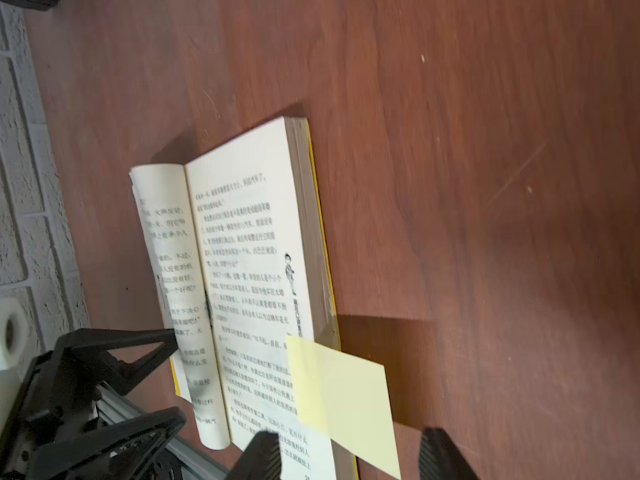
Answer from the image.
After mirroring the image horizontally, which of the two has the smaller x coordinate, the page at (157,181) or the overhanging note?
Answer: the overhanging note
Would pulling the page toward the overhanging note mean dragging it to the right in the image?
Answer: yes
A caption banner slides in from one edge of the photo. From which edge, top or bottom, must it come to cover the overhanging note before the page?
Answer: bottom
